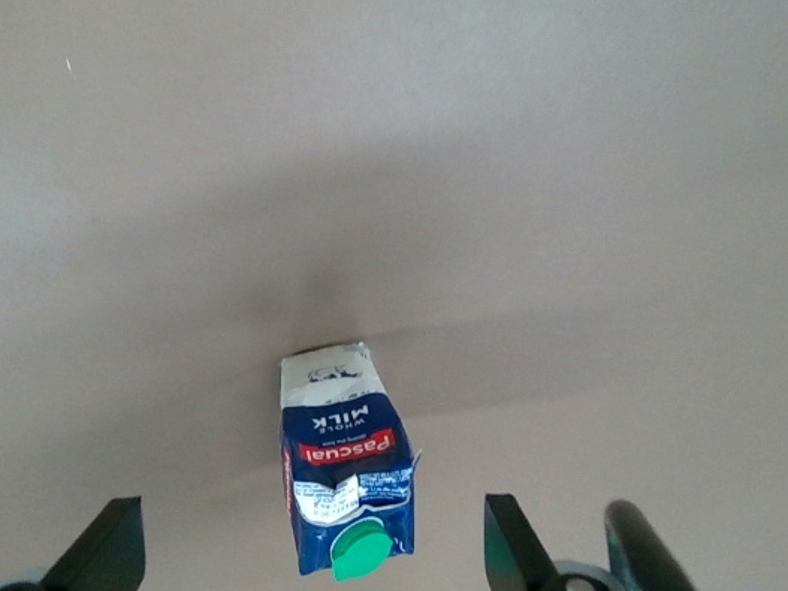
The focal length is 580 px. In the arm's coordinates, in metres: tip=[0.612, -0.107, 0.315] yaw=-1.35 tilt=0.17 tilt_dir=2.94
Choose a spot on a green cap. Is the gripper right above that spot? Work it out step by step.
Green cap: pixel (364, 546)
Where the gripper would land: (362, 261)
Offset right in the picture ≈ 0.009 m
Offset up in the picture ≈ -0.117 m
Picture right, in the arm's axes = (cos(yaw), sin(yaw)) = (cos(-1.35), sin(-1.35)) = (0.219, -0.976)
Picture up, in the arm's axes = (-sin(yaw), cos(yaw)) = (0.976, 0.219)
Move = offset right × picture right + offset up × picture up = 0.009 × (0.219, -0.976) + (-0.117) × (0.976, 0.219) = (-0.112, -0.034) m
Goal = tip + move = (0.612, -0.107) + (-0.112, -0.034) = (0.500, -0.141) m
Distance to move = √((-0.112)² + (-0.034)²) = 0.117 m
Lined up (within 0.02 m)? 0.117 ≥ 0.02, so no
